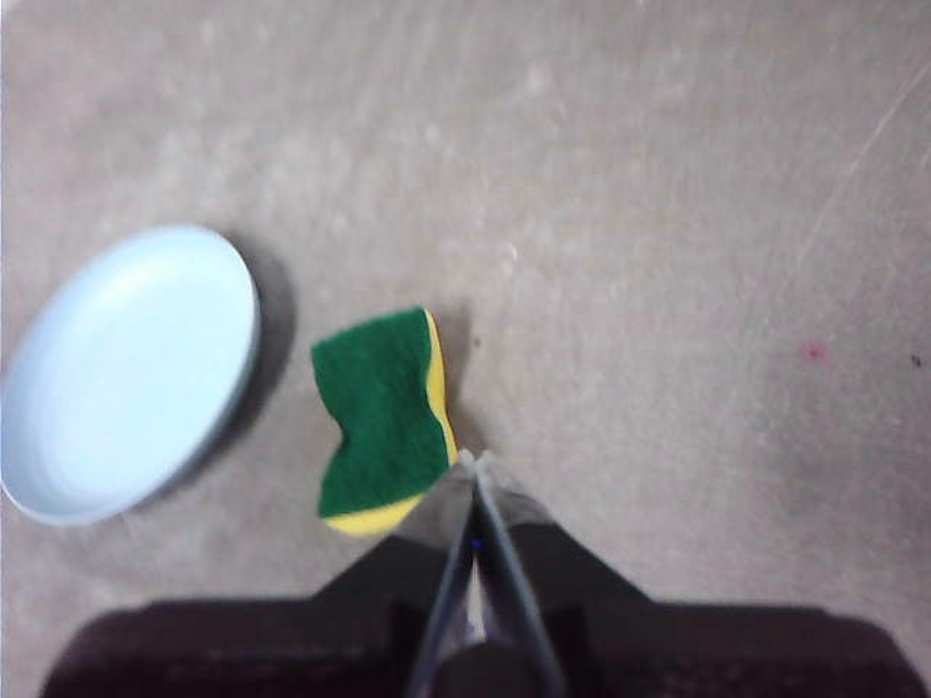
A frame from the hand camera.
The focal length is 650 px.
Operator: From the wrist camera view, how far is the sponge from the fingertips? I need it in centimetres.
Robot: 19.8 centimetres
